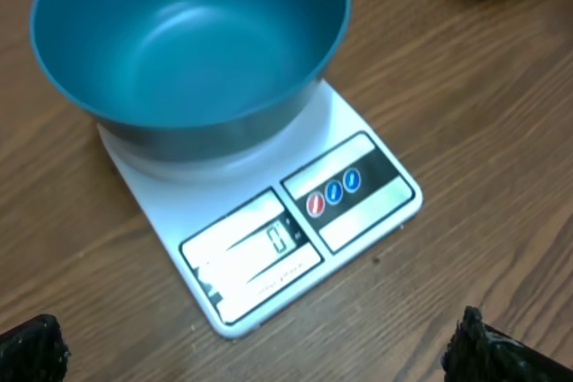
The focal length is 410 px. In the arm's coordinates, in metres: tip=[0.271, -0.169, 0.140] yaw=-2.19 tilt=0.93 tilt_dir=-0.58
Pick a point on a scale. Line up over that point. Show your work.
Scale: at (267, 213)
Where the gripper would land: (271, 375)
Error right in the image ≈ -0.003 m
Error up in the image ≈ 0.089 m
Image right, in the arm's axes = (cos(yaw), sin(yaw)) = (cos(-2.19), sin(-2.19)) = (-0.580, -0.814)
Image up, in the arm's axes = (-sin(yaw), cos(yaw)) = (0.814, -0.580)
Move = error right · image right + error up · image up = -0.003 · (-0.580, -0.814) + 0.089 · (0.814, -0.580) = (0.074, -0.049) m
Target = tip + move = (0.271, -0.169) + (0.074, -0.049) = (0.345, -0.218) m
Length of the move = √(0.074² + (-0.049)²) = 0.089 m
Lined up before the move (within 0.02 m)? 0.089 ≥ 0.02, so no
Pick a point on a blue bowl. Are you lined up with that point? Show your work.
Blue bowl: at (185, 50)
Where the gripper would land: (271, 375)
Error right in the image ≈ -0.060 m
Error up in the image ≈ 0.203 m
Image right, in the arm's axes = (cos(yaw), sin(yaw)) = (cos(-2.19), sin(-2.19)) = (-0.580, -0.814)
Image up, in the arm's axes = (-sin(yaw), cos(yaw)) = (0.814, -0.580)
Move = error right · image right + error up · image up = -0.060 · (-0.580, -0.814) + 0.203 · (0.814, -0.580) = (0.200, -0.069) m
Target = tip + move = (0.271, -0.169) + (0.200, -0.069) = (0.471, -0.238) m
Length of the move = √(0.200² + (-0.069)²) = 0.212 m
Lined up (within 0.02 m)? 0.212 ≥ 0.02, so no
